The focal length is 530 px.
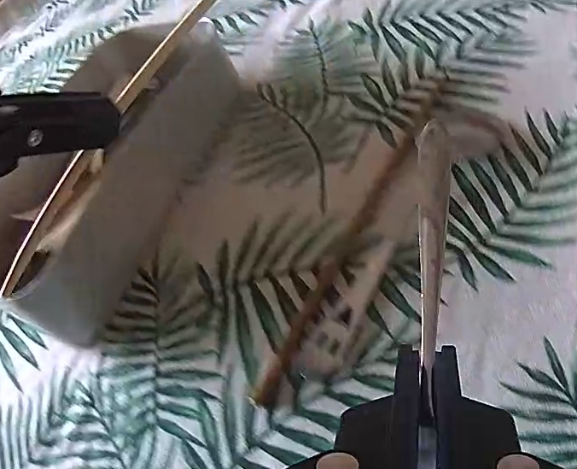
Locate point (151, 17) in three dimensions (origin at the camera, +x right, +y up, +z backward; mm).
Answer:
(-150, 215, -495)

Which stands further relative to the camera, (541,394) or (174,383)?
(174,383)

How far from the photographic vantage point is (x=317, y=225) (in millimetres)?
258

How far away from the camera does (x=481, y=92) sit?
10.71 inches

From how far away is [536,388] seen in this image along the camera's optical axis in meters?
0.175

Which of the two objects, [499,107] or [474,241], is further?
[499,107]

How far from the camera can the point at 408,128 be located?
0.900 ft

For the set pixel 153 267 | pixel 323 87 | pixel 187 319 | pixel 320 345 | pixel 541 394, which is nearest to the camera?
pixel 541 394

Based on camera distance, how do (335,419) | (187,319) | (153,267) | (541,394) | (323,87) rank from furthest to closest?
(323,87) > (153,267) > (187,319) > (335,419) > (541,394)

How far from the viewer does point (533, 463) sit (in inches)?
2.84

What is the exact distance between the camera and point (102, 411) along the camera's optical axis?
242 millimetres

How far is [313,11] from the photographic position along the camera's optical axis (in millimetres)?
384

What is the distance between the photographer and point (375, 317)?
21.8cm

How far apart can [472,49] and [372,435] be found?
0.893 ft

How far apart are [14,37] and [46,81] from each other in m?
0.270

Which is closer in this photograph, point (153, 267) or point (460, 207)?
point (460, 207)

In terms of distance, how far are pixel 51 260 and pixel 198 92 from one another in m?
0.131

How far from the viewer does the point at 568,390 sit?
16.9 cm

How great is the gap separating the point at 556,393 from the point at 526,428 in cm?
1.8

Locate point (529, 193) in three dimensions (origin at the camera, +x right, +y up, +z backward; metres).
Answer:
(0.110, 0.019, -0.224)

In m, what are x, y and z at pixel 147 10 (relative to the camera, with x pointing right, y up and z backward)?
(-0.161, 0.231, -0.513)

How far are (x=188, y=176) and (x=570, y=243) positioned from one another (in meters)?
0.214

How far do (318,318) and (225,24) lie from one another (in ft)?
0.975
